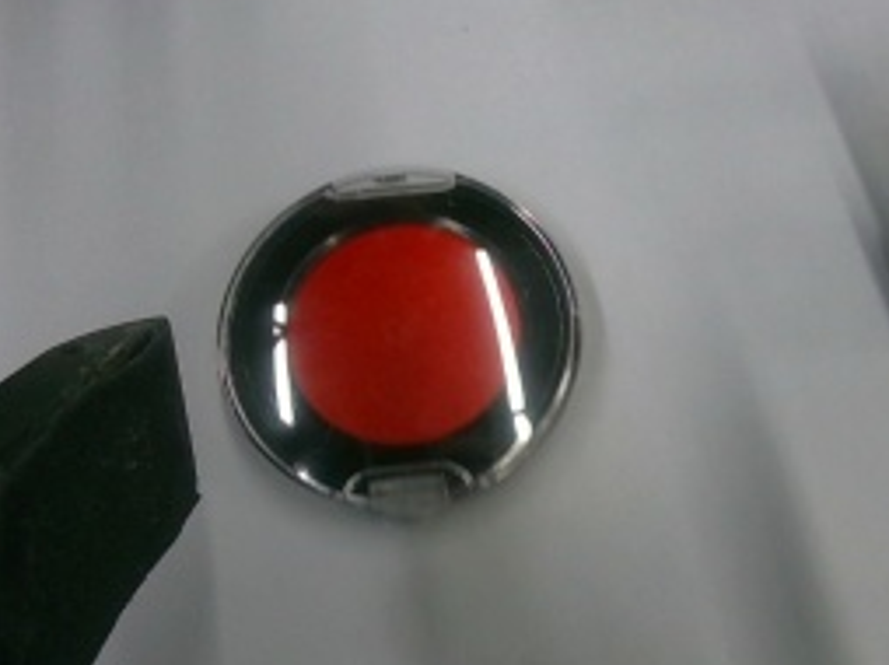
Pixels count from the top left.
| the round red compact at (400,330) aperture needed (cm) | 5.9 |
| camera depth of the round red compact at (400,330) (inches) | 5.1 |
